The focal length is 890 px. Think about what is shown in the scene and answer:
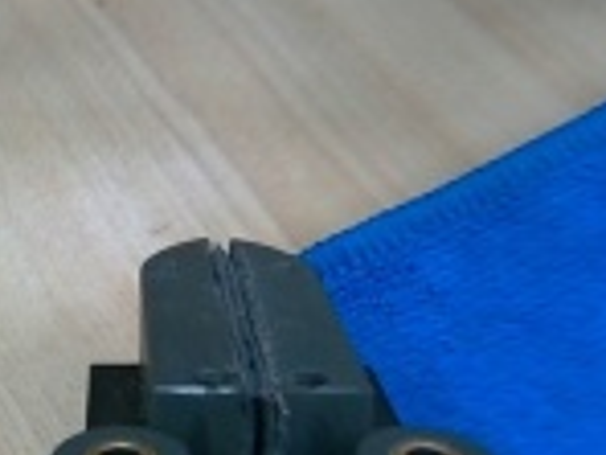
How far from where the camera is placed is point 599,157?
18.2 cm

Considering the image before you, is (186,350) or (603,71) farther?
(603,71)

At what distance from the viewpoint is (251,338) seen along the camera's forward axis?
0.089m

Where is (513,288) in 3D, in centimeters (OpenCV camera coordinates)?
(3.5, 1.1, 15.9)

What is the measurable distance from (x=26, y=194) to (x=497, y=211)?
0.088m

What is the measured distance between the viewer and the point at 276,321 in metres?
0.091

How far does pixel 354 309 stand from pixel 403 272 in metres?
0.013

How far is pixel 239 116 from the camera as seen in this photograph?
0.181 metres

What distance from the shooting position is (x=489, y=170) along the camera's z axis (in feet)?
0.580

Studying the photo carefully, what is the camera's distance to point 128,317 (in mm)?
151

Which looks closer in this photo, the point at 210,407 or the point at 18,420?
the point at 210,407

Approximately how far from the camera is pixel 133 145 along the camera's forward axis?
17.4 centimetres

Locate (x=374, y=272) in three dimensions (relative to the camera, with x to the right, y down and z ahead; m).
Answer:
(0.012, 0.008, 0.159)

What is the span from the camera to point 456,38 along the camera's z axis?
19.9cm

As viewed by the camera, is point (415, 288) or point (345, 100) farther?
point (345, 100)

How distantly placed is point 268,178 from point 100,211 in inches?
1.29

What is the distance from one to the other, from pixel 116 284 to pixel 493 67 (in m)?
0.092
